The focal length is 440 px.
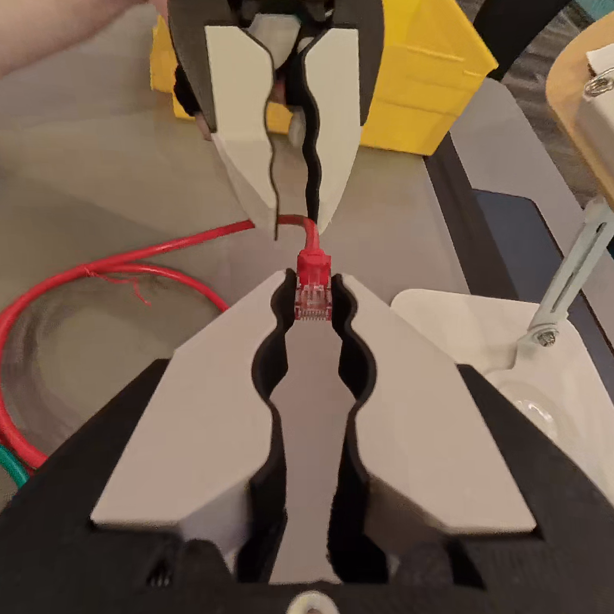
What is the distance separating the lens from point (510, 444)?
0.075m

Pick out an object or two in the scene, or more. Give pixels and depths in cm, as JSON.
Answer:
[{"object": "yellow bin", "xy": [427, 63], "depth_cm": 38.1}]

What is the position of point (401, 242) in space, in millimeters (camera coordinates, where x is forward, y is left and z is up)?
(383, -83, 55)

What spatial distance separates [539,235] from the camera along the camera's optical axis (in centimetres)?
43.9

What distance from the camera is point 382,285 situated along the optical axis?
0.348 metres

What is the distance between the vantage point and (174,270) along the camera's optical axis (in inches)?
12.16

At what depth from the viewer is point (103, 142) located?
0.369 metres

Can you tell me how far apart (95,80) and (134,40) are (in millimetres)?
92

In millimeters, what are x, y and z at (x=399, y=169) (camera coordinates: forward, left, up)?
(450, -96, 138)

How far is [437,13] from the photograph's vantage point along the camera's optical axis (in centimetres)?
48.3

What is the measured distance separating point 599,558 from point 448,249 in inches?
13.99

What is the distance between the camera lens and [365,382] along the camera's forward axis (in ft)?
0.308

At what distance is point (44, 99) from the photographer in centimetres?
38.4
